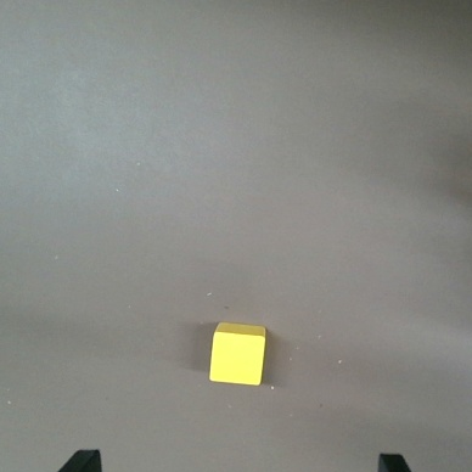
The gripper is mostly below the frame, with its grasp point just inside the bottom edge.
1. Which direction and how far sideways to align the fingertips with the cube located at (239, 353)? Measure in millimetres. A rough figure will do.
Left by 22mm.
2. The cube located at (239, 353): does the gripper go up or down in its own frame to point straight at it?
Down.
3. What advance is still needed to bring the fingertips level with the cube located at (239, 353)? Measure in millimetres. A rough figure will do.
Approximately 290mm.
